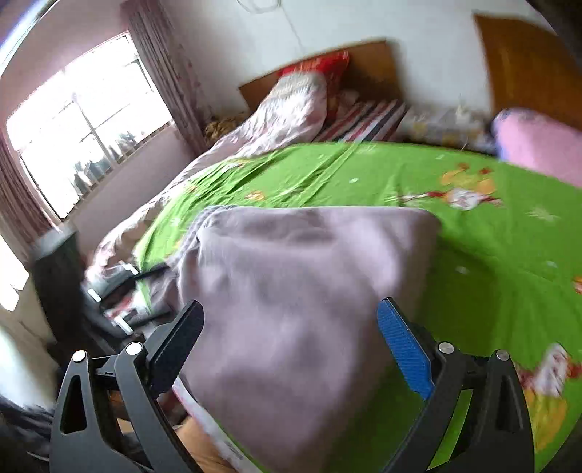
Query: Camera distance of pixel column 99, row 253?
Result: 0.876 m
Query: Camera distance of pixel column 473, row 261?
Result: 0.170 m
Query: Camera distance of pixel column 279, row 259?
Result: 0.204 m
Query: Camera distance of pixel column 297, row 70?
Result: 1.342 m
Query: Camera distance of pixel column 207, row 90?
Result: 2.134 m
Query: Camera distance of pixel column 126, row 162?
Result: 1.670 m
